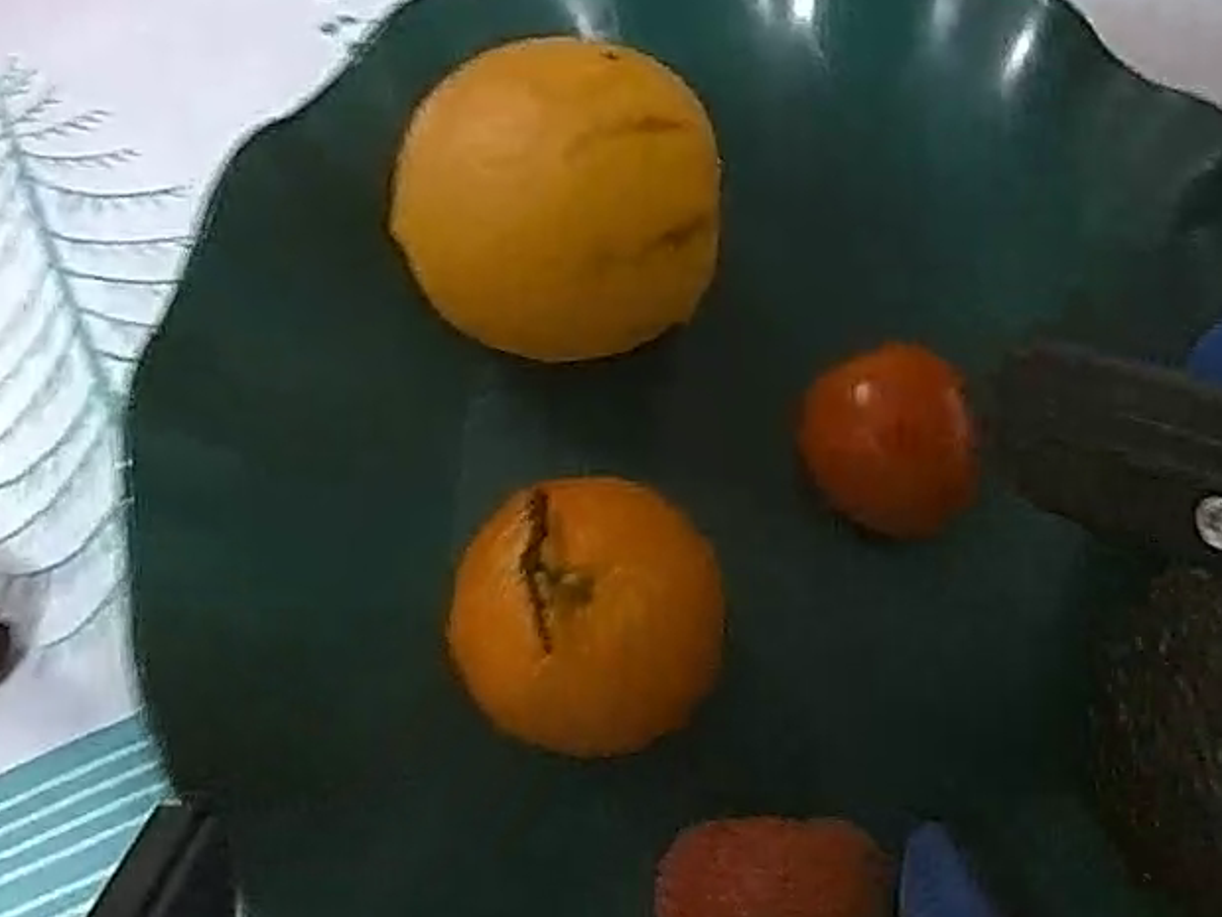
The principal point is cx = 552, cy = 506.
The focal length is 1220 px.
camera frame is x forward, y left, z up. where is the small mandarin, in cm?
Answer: [15.7, -0.4, -1.2]
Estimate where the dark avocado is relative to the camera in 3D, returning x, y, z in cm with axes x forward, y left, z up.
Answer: [14.9, -8.8, -3.0]
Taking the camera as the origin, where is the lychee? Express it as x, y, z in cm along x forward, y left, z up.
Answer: [15.1, -2.9, -5.0]
